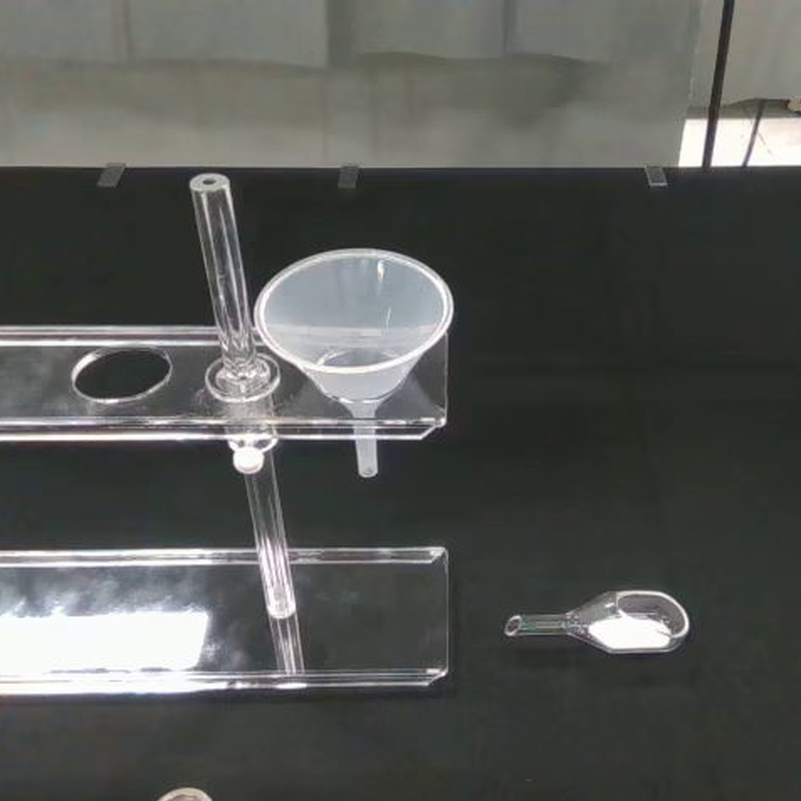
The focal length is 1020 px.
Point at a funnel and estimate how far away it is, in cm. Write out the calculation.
Pixel: (351, 324)
Edge pixels: (313, 384), (447, 286)
Size in pixels = √((447 - 313)² + (384 - 286)²) = 166 px
True size ≈ 7.6 cm
Depth = focal length × true size / size in pixels = 1020 × 7.6 / 166 = 46.7 cm
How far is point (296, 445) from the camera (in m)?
0.73
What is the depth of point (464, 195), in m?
1.00
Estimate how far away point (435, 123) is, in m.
1.38
